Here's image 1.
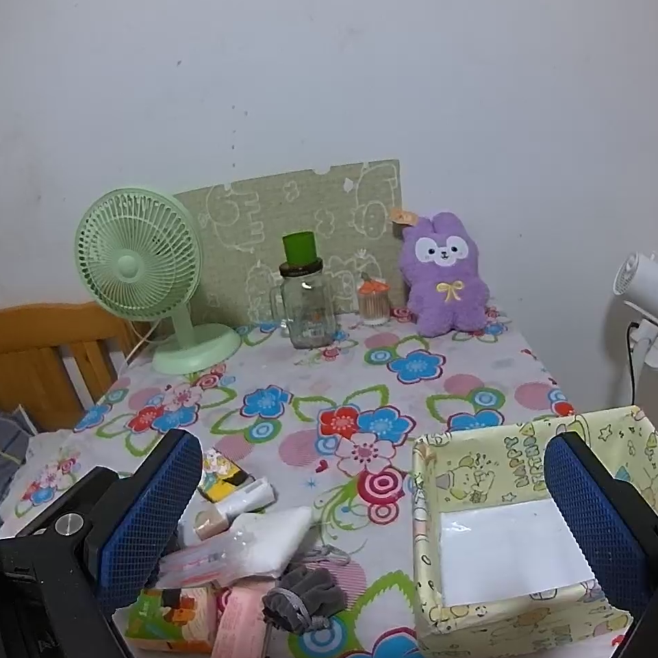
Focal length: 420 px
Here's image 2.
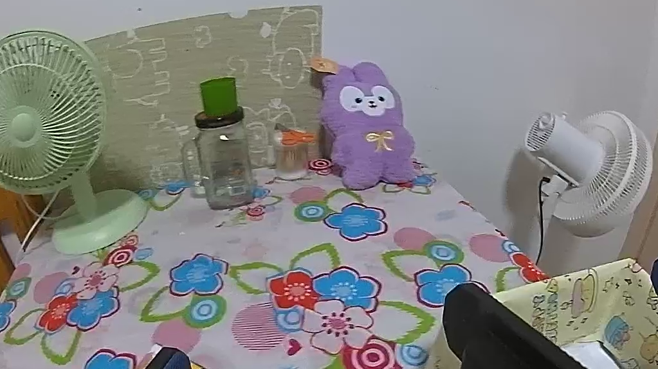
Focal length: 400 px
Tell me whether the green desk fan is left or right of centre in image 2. left
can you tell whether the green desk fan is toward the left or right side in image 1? left
